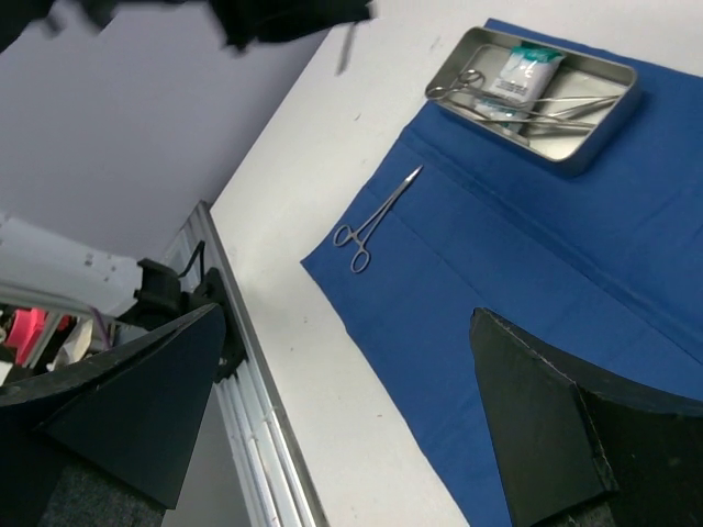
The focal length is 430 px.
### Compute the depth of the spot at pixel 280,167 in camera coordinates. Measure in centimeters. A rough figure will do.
Approx. 69 cm

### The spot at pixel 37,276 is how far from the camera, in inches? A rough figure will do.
Approx. 19 in

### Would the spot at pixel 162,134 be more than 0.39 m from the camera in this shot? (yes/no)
Yes

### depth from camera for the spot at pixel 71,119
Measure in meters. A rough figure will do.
Approx. 0.68 m

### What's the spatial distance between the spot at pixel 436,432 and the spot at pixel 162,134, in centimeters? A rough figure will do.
Approx. 67 cm

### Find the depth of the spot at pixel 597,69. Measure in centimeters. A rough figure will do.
Approx. 37 cm

